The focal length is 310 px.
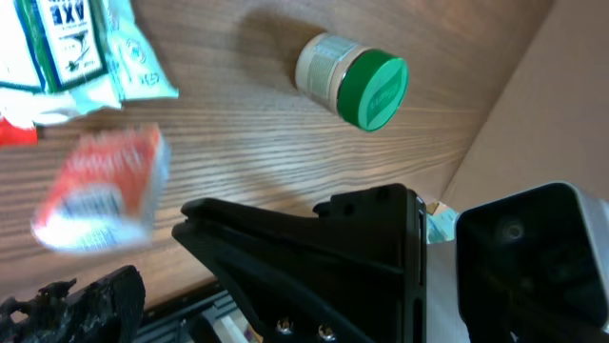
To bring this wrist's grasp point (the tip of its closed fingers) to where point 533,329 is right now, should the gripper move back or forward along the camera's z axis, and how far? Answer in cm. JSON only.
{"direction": "back", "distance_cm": 3.1}

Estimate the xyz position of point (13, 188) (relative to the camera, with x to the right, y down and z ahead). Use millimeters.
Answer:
(-182, 10, 191)

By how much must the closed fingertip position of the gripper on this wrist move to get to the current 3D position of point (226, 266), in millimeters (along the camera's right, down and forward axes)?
(-27, 0, 15)

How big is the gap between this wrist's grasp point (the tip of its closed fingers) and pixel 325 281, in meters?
0.012

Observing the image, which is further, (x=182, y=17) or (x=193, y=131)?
(x=193, y=131)

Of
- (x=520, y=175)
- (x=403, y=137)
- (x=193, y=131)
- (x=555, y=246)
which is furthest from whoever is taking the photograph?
(x=520, y=175)

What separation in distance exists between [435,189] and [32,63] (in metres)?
0.846

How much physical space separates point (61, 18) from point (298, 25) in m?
0.186

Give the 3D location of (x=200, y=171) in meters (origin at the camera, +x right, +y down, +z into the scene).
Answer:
(-0.095, 0.000, 0.280)

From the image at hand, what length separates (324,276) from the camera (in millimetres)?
104

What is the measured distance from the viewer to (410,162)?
0.603 meters

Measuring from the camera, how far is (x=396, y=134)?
1.639 ft

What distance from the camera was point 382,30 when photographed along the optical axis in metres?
0.343

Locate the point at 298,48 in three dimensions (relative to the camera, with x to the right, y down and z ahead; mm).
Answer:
(-6, -113, 280)

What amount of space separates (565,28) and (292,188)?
2.398 ft

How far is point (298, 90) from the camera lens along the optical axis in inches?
11.95

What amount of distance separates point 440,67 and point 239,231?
0.485m

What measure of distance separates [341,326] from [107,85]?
164 mm

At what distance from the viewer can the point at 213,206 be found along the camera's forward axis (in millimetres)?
98

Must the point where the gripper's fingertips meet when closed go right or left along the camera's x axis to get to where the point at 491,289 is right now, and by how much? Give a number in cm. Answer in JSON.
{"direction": "right", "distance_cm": 5.0}

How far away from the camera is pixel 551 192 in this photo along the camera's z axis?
92mm

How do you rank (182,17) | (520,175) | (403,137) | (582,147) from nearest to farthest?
(182,17)
(403,137)
(582,147)
(520,175)

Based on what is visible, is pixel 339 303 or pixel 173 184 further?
pixel 173 184

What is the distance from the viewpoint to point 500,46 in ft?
1.983

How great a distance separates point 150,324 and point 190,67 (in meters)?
0.267

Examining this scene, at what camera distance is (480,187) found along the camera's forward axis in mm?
850

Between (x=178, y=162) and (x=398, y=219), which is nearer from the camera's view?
(x=398, y=219)
